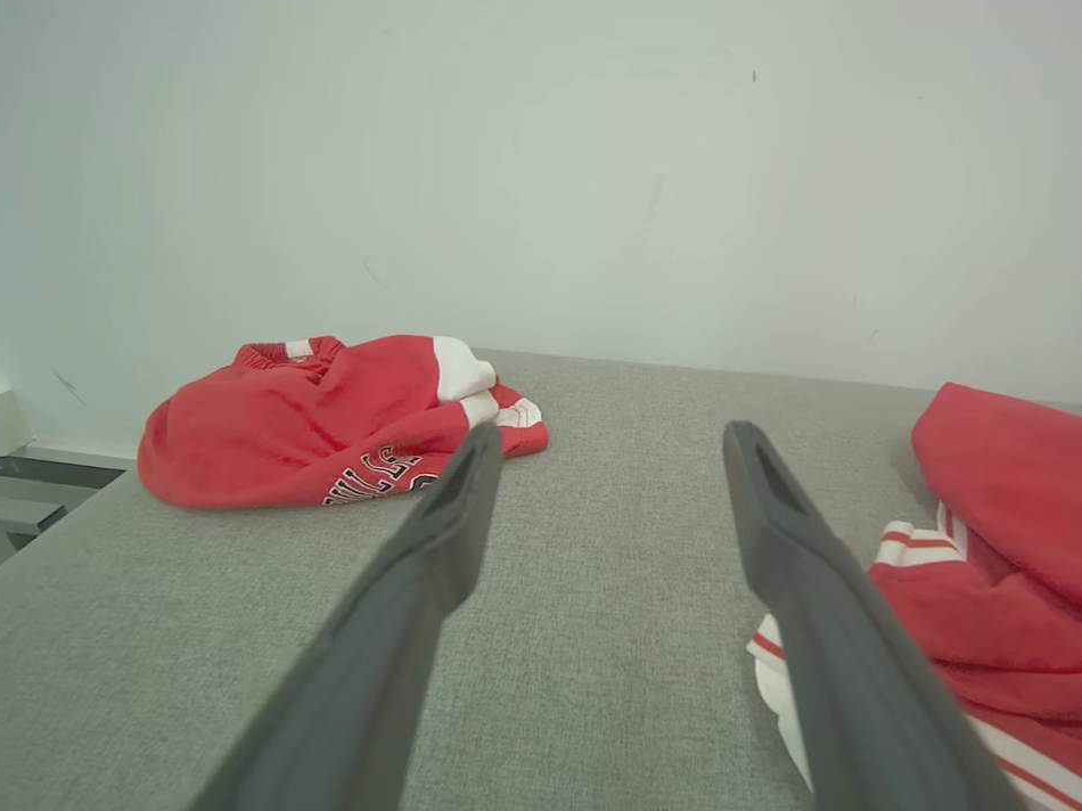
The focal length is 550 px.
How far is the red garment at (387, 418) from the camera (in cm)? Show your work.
Real size ≈ 23.6 cm
Endpoints: (146, 426), (538, 414)
Size in the image = sqrt((538 - 146)^2 + (426 - 414)^2) = 392 px
Depth = focal length * real size / size in the image = 550 * 23.6 / 392 = 33.1 cm
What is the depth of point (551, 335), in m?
0.653
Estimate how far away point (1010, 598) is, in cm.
21.0
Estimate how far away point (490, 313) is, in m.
0.646
